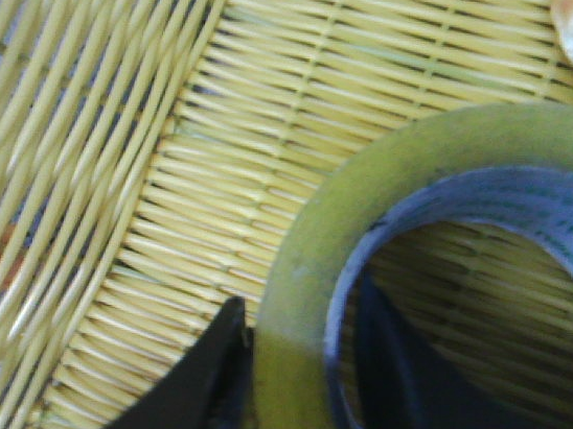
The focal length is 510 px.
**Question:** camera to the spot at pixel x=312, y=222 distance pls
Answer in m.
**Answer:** The camera is separated from the spot at pixel x=312, y=222 by 0.098 m.

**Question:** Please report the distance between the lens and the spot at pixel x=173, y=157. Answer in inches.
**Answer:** Looking through the camera, the spot at pixel x=173, y=157 is about 6.5 in away.

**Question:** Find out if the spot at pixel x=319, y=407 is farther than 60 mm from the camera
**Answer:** Yes.

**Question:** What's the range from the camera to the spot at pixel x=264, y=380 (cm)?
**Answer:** In camera coordinates, the spot at pixel x=264, y=380 has a depth of 9.3 cm.

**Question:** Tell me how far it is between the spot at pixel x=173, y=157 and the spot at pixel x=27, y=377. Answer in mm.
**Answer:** Going straight from the spot at pixel x=173, y=157 to the spot at pixel x=27, y=377 covers 76 mm.

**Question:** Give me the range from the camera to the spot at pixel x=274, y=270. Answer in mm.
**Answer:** From the lens, the spot at pixel x=274, y=270 is about 97 mm away.

